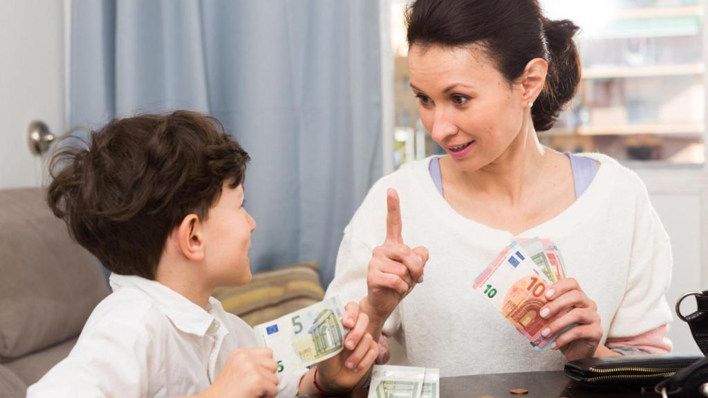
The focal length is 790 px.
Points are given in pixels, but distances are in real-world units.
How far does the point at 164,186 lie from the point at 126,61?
1664mm

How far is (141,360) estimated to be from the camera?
3.74 ft

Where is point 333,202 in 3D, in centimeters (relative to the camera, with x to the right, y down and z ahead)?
(-8, 1, 291)

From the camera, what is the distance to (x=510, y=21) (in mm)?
1667

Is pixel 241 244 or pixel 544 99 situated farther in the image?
pixel 544 99

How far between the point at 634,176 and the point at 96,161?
3.93 ft

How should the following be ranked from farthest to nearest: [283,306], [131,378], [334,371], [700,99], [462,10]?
[700,99] → [283,306] → [462,10] → [334,371] → [131,378]

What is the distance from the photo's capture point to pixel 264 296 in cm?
256

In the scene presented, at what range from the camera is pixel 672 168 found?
3.09 m

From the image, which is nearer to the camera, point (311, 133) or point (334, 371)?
point (334, 371)

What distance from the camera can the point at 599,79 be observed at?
126 inches

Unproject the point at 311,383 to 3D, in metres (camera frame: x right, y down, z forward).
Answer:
(-0.08, 0.33, 1.41)

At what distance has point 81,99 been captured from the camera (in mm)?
2773

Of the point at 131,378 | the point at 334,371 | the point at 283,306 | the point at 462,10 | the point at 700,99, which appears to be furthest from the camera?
the point at 700,99

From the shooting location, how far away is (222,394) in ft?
3.66

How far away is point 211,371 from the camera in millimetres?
1315

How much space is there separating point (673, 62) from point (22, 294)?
2507mm

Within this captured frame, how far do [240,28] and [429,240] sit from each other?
142 centimetres

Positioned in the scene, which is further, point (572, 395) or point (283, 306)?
point (283, 306)

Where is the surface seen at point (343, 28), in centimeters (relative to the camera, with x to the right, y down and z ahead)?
(-4, -62, 290)

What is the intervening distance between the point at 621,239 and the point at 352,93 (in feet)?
4.51

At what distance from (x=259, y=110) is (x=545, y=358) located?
1519mm

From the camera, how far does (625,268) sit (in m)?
1.74
